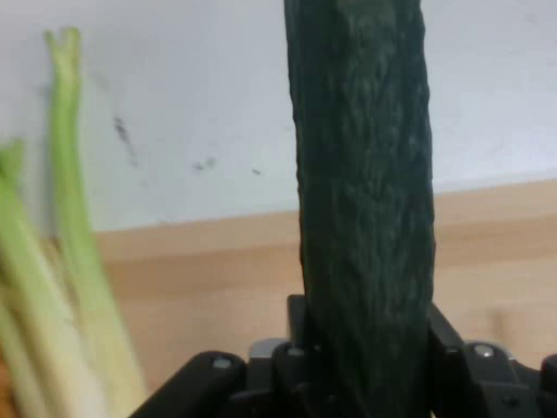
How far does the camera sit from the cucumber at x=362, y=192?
Roughly 13.9 centimetres.
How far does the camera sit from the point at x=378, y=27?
Roughly 13.4 centimetres.
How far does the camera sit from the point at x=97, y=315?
Roughly 34.7 centimetres.
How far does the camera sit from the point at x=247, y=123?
Roughly 42.3 centimetres.
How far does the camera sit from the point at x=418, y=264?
Roughly 14.4 centimetres.
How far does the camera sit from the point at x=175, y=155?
Roughly 42.0 centimetres.
